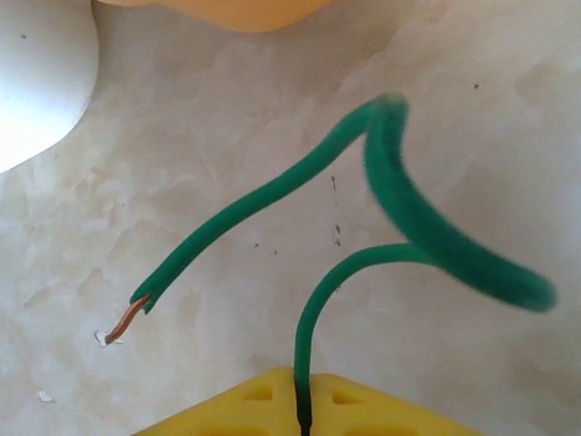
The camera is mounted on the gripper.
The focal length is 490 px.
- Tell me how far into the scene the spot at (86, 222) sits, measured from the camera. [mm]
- It's 218 mm away.
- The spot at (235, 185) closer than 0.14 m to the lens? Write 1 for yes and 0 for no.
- 0
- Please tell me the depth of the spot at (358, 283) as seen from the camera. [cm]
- About 15.9 cm.
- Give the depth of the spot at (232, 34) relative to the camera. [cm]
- The spot at (232, 34) sits about 18.1 cm away.
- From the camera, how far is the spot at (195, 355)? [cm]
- Maybe 19.0 cm.
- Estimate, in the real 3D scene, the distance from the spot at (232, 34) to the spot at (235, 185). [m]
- Roughly 0.056 m in a straight line.
